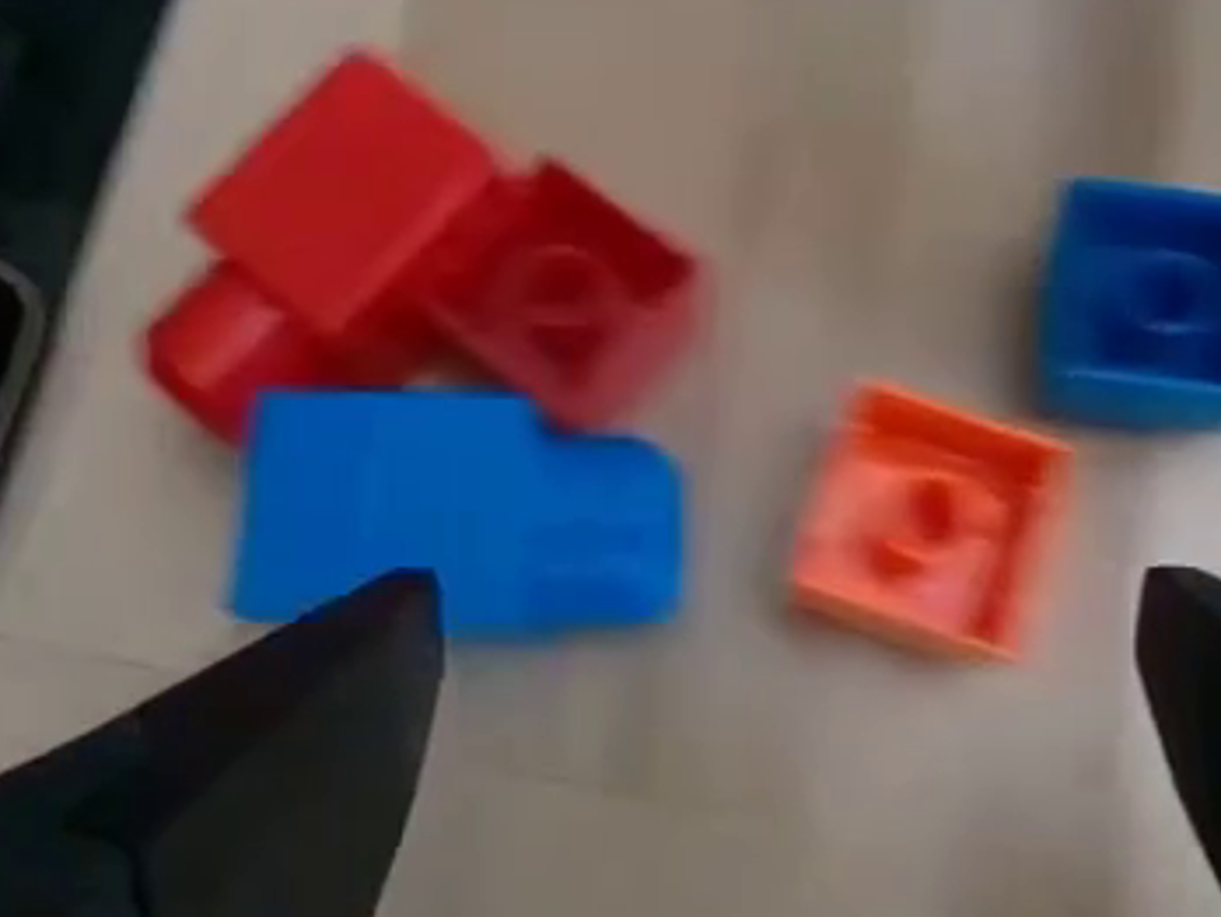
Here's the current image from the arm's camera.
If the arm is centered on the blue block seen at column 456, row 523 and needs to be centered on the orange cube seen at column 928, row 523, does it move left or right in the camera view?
right

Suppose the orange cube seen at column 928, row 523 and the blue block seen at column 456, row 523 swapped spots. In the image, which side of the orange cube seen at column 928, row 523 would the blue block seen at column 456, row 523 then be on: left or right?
right

